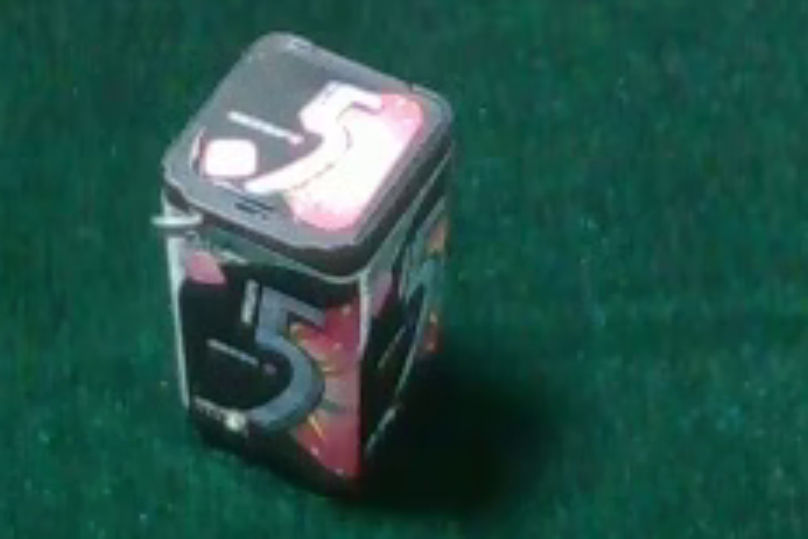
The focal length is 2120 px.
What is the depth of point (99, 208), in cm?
48.0
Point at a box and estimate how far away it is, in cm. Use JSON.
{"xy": [306, 183], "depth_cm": 37.6}
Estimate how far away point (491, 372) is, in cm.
44.9
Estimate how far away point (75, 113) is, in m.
0.497
